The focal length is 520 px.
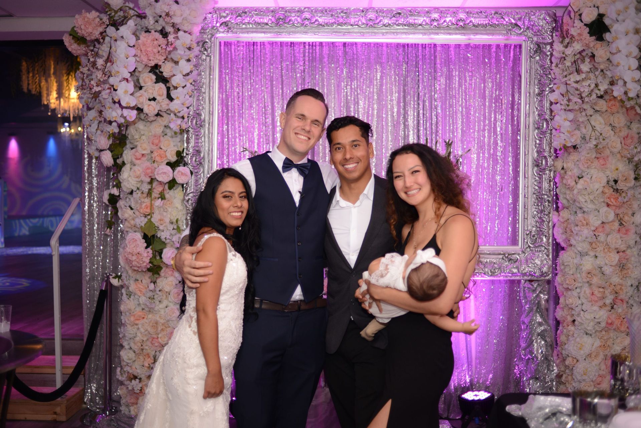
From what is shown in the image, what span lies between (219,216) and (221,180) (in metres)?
0.16

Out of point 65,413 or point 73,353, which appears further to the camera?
point 73,353

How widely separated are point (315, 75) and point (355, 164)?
163cm

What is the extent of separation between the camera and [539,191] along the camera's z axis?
144 inches

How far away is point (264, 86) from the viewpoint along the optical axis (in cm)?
388

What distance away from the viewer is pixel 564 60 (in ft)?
11.4

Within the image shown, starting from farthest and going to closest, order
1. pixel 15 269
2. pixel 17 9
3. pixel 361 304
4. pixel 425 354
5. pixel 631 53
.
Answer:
pixel 15 269 → pixel 17 9 → pixel 631 53 → pixel 361 304 → pixel 425 354

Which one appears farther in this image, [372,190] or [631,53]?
[631,53]

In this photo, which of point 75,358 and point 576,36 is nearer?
point 576,36

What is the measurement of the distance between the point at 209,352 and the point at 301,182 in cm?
94

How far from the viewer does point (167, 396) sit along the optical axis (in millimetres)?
2168

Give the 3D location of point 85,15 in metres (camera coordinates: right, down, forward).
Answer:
(-1.54, -1.30, 3.39)

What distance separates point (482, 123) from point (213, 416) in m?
2.83

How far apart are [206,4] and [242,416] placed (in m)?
2.58

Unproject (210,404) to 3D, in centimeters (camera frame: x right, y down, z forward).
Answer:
(-45, 77, 211)

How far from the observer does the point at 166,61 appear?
3455mm

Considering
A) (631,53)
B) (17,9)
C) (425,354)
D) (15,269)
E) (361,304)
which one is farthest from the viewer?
(15,269)

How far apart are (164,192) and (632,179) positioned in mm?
3073

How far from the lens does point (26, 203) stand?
8898 millimetres

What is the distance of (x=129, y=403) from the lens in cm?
357

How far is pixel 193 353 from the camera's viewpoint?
212 cm

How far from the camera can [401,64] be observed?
152 inches

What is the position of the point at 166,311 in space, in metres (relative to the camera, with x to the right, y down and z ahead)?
(-1.04, 0.66, 3.51)
